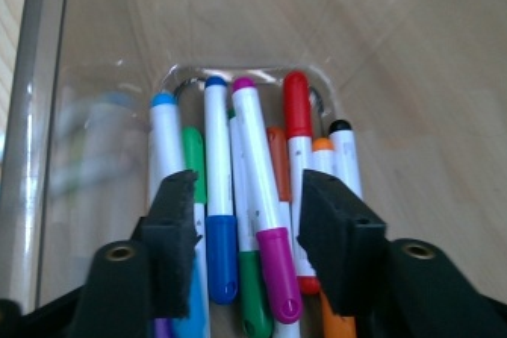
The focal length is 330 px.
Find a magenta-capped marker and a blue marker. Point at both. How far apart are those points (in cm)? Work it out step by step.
Magenta-capped marker: at (280, 275), depth ~ 16.7 cm
Blue marker: at (221, 220), depth ~ 17.9 cm
Difference across the image ~ 4.0 cm
Depth difference = 17.9 - 16.7 = 1.2 cm
Total distance = sqrt(difference across the image**2 + depth difference**2) = sqrt(4.0**2 + 1.2**2) = 4.2 cm
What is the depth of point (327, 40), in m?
0.239
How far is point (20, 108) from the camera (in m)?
0.075
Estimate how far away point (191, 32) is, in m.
0.232
